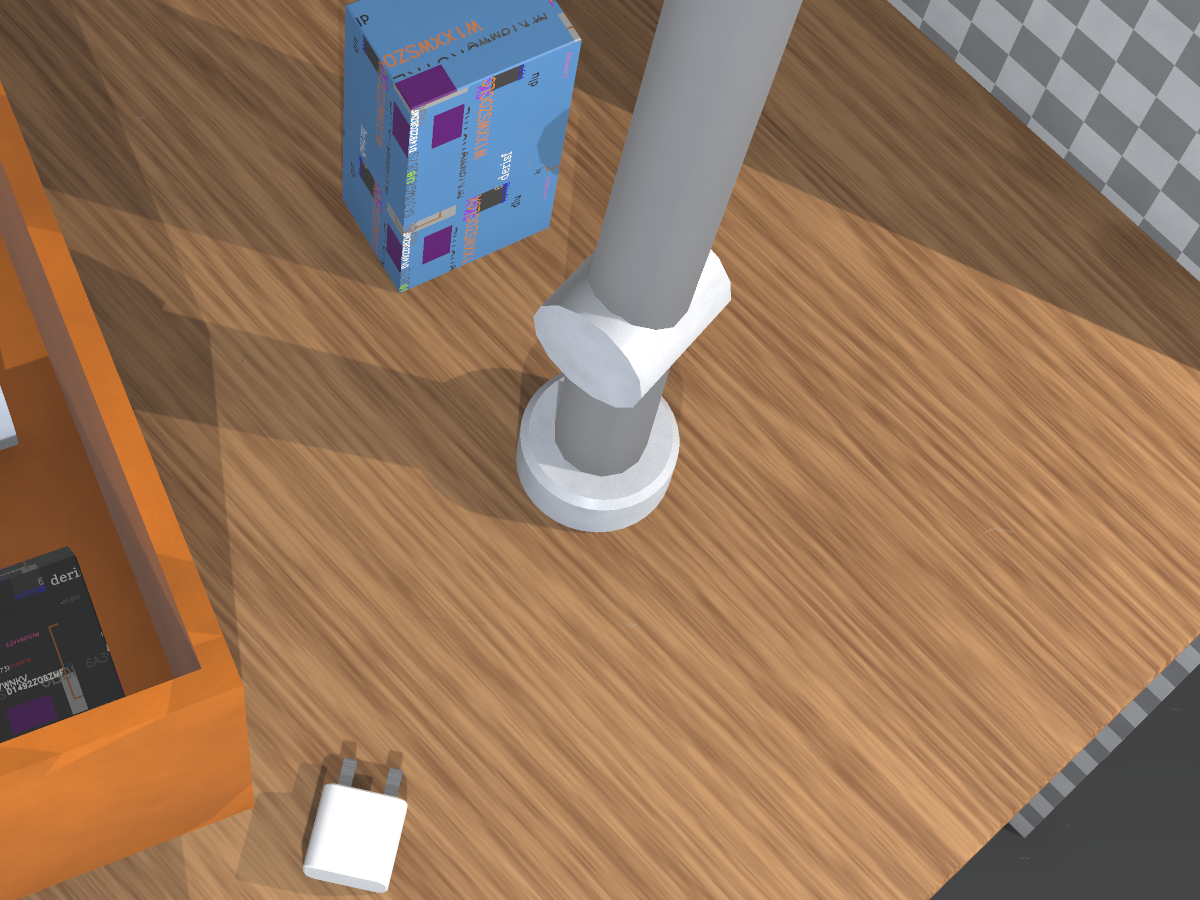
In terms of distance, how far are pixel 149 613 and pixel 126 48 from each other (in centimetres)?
33.3

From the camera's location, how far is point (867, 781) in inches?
43.74

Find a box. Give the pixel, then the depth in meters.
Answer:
[453,126], 1.077 meters

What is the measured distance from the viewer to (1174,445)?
3.971ft

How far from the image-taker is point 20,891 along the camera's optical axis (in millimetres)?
1033

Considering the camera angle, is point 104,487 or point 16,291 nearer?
point 104,487

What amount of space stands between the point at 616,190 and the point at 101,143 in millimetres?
407

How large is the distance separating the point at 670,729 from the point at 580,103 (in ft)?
1.192

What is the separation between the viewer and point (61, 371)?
1105 mm

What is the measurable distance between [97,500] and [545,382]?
0.771 ft

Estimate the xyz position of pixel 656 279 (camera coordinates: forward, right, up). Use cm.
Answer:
(94.8, 2.3, 7.1)

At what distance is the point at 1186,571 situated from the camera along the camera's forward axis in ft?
3.868

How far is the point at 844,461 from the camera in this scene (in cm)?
118.5

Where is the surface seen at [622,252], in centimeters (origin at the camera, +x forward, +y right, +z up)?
(94.1, 0.9, 8.1)

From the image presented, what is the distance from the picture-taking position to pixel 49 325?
1.075m

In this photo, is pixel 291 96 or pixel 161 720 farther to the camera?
pixel 291 96

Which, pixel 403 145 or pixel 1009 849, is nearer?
pixel 403 145

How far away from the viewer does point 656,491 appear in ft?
3.710
